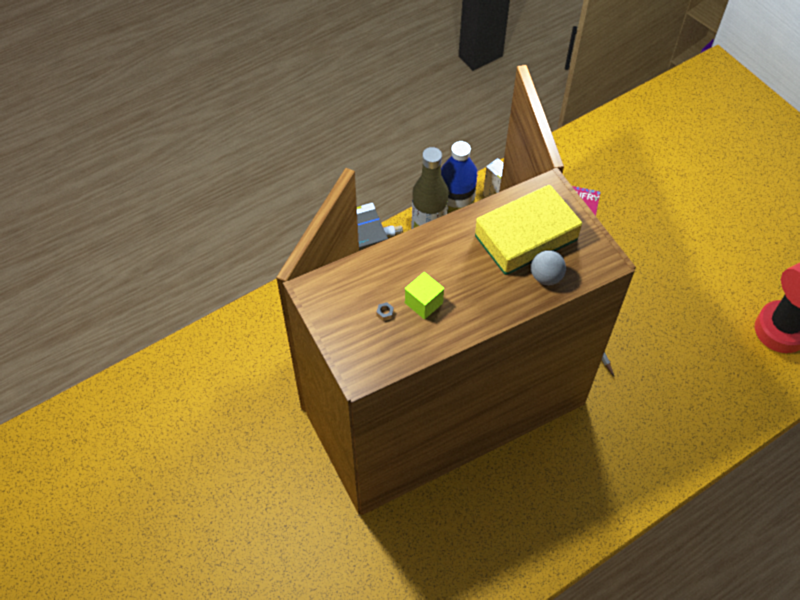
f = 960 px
camera to the cube at <424, 295> distance pls
I'd estimate 116 cm.

How far is the ball at <548, 268> from where the picture was taken?
118 cm from the camera.

Pick the farther one: the sponge at <527, 229> or the bottle at <429, 190>.
I'd go with the bottle.

